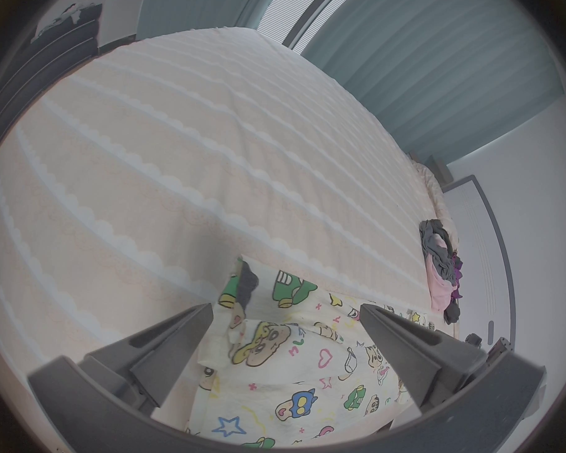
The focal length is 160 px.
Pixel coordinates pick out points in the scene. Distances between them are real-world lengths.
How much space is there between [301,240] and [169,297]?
16.1 cm

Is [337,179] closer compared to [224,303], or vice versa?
[224,303]

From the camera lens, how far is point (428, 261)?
1.481 feet

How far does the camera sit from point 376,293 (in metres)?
0.26

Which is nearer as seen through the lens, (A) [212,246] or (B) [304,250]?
(A) [212,246]

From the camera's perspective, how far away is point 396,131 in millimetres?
1166

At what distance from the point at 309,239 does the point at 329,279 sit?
0.207 ft

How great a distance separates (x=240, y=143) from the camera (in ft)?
0.71

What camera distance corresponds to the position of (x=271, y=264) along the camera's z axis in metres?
0.17

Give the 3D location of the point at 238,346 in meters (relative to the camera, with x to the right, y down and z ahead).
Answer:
(-0.038, 0.100, 0.112)

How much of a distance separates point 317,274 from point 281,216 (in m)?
0.09

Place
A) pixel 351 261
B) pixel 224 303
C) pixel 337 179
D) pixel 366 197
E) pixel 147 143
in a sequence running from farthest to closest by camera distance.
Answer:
pixel 366 197 → pixel 337 179 → pixel 351 261 → pixel 147 143 → pixel 224 303

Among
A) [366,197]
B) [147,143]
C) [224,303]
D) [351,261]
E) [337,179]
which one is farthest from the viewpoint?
[366,197]

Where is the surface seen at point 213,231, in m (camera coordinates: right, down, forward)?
(-0.071, 0.005, 0.157)

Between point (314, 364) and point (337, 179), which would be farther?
point (337, 179)

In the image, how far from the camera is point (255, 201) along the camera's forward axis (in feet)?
0.64

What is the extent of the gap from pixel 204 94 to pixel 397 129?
165.5cm

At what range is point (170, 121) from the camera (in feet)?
0.55

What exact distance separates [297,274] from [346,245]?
11.4 centimetres

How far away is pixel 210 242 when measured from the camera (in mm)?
152

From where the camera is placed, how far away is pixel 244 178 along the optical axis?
0.650 feet

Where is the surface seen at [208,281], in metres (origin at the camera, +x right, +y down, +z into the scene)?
(-0.069, 0.051, 0.138)

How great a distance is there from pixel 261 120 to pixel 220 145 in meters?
0.11
